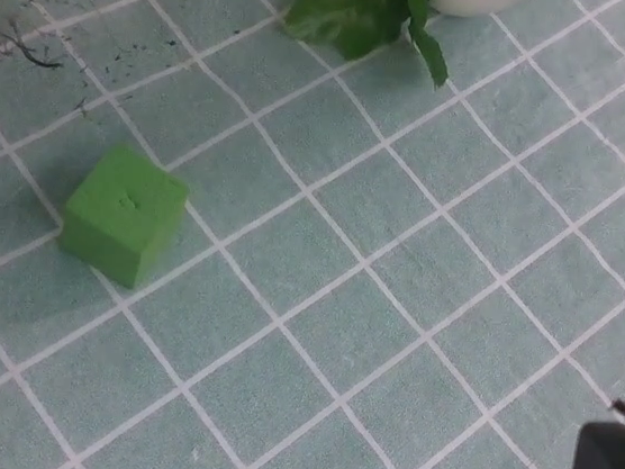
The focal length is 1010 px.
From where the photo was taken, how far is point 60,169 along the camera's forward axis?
405 mm

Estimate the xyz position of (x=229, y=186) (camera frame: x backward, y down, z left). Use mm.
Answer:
(-425, -20, 35)

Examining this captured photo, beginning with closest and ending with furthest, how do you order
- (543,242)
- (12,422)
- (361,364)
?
(12,422)
(361,364)
(543,242)

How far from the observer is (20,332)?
0.372 metres

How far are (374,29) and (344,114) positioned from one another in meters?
0.049

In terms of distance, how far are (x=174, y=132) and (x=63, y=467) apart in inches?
5.83

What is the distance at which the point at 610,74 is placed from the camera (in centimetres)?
51.3

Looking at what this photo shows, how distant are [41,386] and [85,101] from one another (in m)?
0.125

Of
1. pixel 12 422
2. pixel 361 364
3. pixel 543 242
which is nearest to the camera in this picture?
pixel 12 422

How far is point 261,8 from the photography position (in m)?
0.469

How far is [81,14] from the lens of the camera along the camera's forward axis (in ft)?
1.444

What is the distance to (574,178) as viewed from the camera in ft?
1.569

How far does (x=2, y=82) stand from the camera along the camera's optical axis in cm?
41.4

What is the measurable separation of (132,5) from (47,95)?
0.205 feet

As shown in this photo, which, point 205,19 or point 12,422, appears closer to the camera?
point 12,422

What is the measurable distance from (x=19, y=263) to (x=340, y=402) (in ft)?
0.443

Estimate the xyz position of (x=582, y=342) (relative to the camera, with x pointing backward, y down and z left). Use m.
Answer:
(-0.441, 0.046, -0.115)

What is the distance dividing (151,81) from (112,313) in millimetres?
109

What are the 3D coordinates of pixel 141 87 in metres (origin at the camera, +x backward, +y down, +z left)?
(-0.433, -0.063, 0.074)

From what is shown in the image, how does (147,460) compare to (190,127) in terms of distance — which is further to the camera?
(190,127)

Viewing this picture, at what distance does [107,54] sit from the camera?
43.5 centimetres

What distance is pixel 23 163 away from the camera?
40.1cm

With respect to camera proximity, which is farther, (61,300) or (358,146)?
(358,146)
